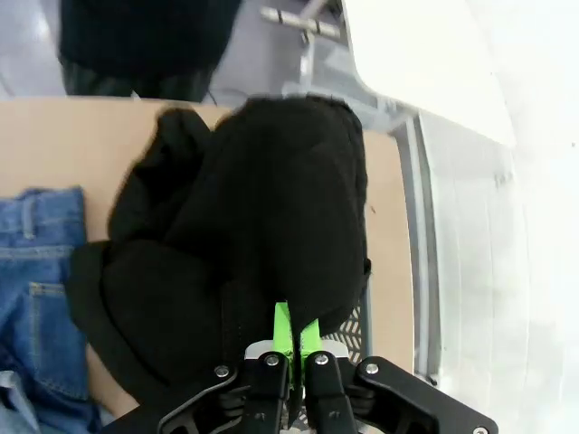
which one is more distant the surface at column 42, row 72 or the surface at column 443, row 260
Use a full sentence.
Between the surface at column 42, row 72 and the surface at column 443, row 260, the one lying at greater depth is the surface at column 443, row 260.
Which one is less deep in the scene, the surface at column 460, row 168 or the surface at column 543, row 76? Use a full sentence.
For the surface at column 460, row 168 versus the surface at column 543, row 76, closer to the camera is the surface at column 543, row 76.
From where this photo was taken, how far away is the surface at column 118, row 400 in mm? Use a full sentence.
The camera is separated from the surface at column 118, row 400 by 318 mm.
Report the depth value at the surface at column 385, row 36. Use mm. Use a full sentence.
The surface at column 385, row 36 is at a depth of 646 mm.
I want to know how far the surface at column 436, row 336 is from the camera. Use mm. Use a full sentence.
In camera coordinates, the surface at column 436, row 336 has a depth of 1553 mm.
